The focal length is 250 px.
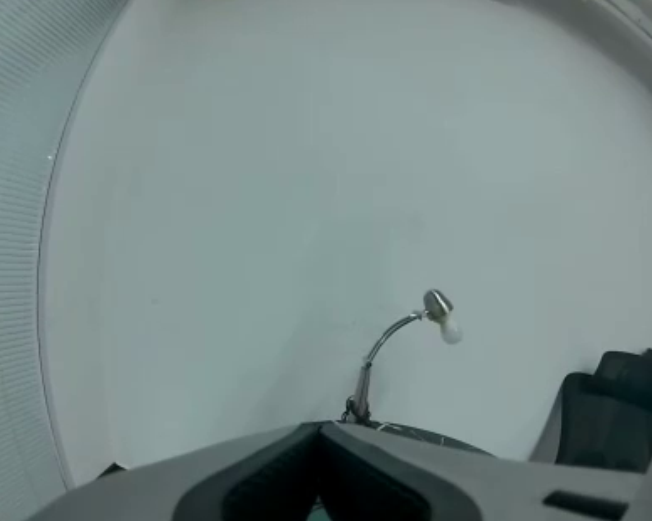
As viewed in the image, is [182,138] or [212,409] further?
[182,138]

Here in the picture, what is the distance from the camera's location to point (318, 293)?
2.756ft

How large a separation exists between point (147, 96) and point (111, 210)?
0.547 meters

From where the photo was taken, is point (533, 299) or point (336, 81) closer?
point (533, 299)

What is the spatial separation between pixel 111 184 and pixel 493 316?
5.209 ft

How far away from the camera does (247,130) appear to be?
2.966ft

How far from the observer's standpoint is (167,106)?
3.040ft

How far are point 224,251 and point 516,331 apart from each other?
1.109 metres

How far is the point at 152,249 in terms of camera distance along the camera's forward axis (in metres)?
0.875

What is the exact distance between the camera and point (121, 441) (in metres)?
0.805

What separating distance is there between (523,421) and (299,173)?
1294mm

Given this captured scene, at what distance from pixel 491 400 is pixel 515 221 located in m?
0.679

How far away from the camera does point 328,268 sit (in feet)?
2.777

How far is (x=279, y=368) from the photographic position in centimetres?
82.1

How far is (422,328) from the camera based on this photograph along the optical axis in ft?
2.665

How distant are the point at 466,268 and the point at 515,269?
0.203m

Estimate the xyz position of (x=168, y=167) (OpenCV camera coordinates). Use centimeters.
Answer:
(-61.3, -38.9, 90.2)

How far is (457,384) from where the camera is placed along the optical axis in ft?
2.573

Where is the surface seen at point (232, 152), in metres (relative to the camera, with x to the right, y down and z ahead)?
(-0.340, -0.412, 0.898)

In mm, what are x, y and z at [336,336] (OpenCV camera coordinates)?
(38, 257, 823)
